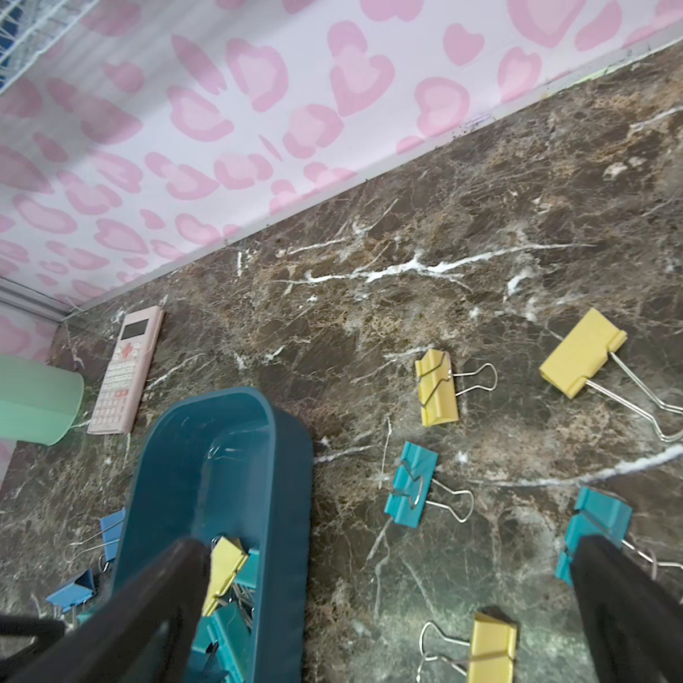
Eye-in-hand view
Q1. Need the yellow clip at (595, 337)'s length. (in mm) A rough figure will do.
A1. 52 mm

